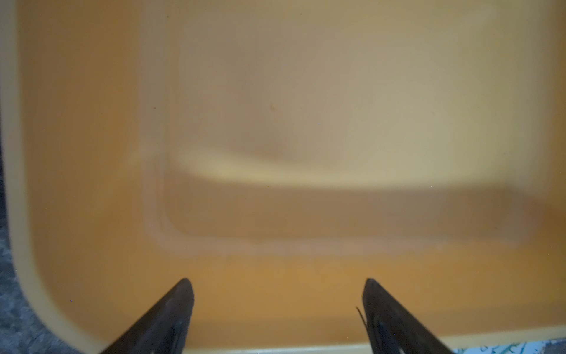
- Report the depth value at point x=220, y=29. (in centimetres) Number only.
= 14.3
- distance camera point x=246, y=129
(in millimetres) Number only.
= 148
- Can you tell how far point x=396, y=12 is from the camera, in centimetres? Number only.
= 15.2
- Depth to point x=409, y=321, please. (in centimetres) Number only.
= 6.7
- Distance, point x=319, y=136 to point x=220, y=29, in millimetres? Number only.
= 102
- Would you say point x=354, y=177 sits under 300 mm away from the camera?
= Yes
